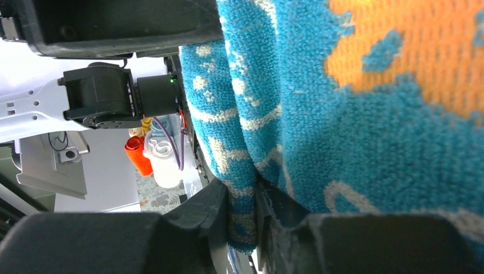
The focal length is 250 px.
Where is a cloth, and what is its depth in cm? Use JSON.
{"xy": [135, 144], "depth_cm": 80.3}
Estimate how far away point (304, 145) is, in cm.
9.2
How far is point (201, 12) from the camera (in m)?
0.105
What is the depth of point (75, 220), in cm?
3.3
